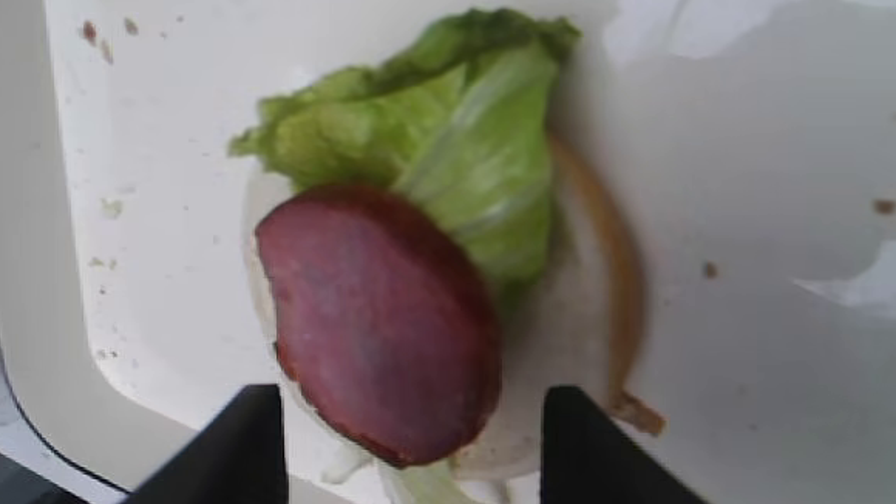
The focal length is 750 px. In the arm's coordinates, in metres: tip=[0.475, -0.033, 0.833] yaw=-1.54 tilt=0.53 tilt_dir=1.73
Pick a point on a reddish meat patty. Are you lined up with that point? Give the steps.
Reddish meat patty: pixel (388, 330)
Going straight down, the gripper lands at: (459, 391)
Error right in the picture ≈ -0.014 m
Error up in the picture ≈ 0.008 m
Picture right, in the arm's axes = (cos(yaw), sin(yaw)) = (cos(-1.54), sin(-1.54)) = (0.031, -1.000)
Picture up, in the arm's axes = (-sin(yaw), cos(yaw)) = (1.000, 0.031)
Move = error right * picture right + error up * picture up = -0.014 * (0.031, -1.000) + 0.008 * (1.000, 0.031) = (0.008, 0.014) m
Target = tip + move = (0.475, -0.033) + (0.008, 0.014) = (0.483, -0.019) m
Distance to move = sqrt(0.008^2 + 0.014^2) = 0.016 m
Lined up (within 0.02 m)? 0.016 < 0.02, so yes
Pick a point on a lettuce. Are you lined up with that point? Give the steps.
Lettuce: pixel (439, 124)
Going straight down, the gripper lands at: (459, 391)
Error right in the picture ≈ -0.010 m
Error up in the picture ≈ 0.044 m
Picture right, in the arm's axes = (cos(yaw), sin(yaw)) = (cos(-1.54), sin(-1.54)) = (0.031, -1.000)
Picture up, in the arm's axes = (-sin(yaw), cos(yaw)) = (1.000, 0.031)
Move = error right * picture right + error up * picture up = -0.010 * (0.031, -1.000) + 0.044 * (1.000, 0.031) = (0.044, 0.011) m
Target = tip + move = (0.475, -0.033) + (0.044, 0.011) = (0.519, -0.022) m
Distance to move = sqrt(0.044^2 + 0.011^2) = 0.045 m
Lined up (within 0.02 m)? 0.045 >= 0.02, so no
